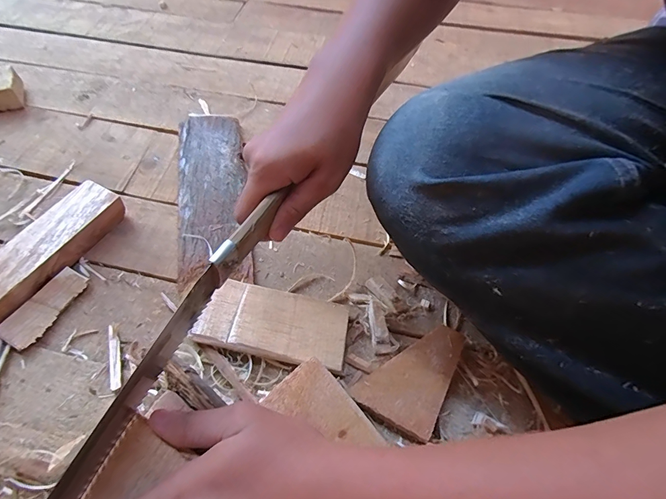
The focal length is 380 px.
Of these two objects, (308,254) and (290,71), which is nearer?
(308,254)

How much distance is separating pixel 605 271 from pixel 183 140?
42.0cm

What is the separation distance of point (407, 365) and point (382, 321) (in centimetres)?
4.2

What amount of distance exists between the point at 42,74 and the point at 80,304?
396mm

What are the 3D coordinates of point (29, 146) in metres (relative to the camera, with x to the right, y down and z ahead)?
(-0.377, -0.129, 0.431)

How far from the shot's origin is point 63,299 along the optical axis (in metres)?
0.323

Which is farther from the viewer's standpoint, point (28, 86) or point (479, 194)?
point (28, 86)

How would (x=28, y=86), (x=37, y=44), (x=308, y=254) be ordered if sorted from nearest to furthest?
(x=308, y=254) < (x=28, y=86) < (x=37, y=44)

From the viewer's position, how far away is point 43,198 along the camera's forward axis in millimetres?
388

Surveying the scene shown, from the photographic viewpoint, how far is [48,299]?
12.58 inches

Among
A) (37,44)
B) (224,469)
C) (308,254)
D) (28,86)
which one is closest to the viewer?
(224,469)

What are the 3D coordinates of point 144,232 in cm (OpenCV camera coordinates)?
(-20.0, -1.8, 38.0)

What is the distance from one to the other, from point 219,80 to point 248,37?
128 mm

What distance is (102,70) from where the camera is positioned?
1.722 ft

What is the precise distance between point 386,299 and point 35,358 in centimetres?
31.2

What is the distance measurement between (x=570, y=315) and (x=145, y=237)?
0.366 m

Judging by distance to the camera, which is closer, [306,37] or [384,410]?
[384,410]

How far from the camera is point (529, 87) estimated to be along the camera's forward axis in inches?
9.69

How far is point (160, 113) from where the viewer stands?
0.484 metres

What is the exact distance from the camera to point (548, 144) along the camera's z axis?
23.3cm

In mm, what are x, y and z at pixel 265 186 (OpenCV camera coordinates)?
(-46, -42, 247)

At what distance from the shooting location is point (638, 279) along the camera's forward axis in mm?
226

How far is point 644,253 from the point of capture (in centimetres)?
22.1
